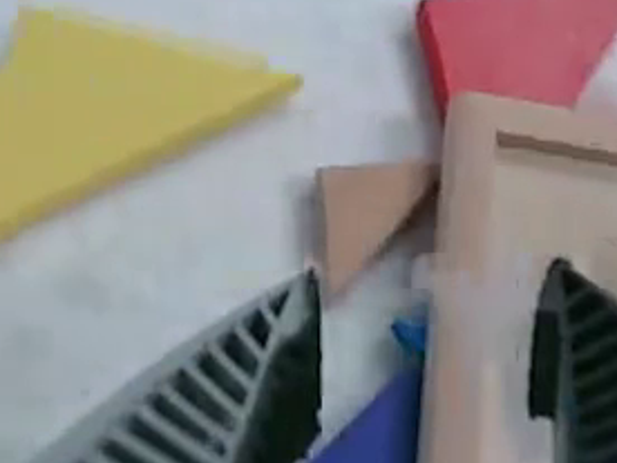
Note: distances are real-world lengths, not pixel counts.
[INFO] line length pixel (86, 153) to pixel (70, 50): 25 mm.
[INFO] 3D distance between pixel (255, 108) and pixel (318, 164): 19 mm.
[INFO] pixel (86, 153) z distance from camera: 220 mm.
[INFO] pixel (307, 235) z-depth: 221 mm.
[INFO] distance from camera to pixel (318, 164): 224 mm.
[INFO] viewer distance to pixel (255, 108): 227 mm.
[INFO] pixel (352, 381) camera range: 216 mm.
